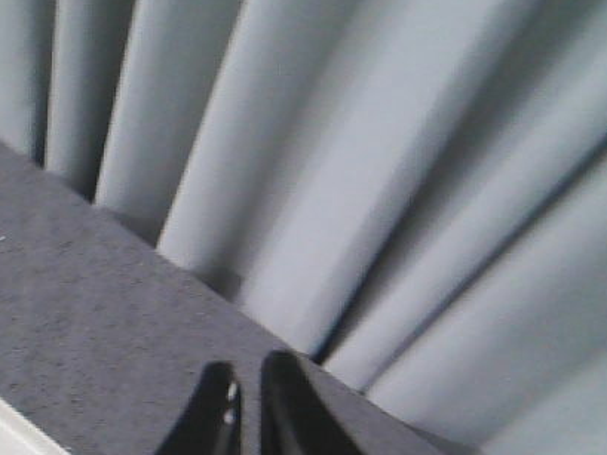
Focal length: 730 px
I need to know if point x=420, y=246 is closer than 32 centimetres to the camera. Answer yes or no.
No
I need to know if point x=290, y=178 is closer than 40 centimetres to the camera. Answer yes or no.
No
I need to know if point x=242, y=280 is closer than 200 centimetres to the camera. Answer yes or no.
Yes
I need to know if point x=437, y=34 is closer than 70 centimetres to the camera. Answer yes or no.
Yes
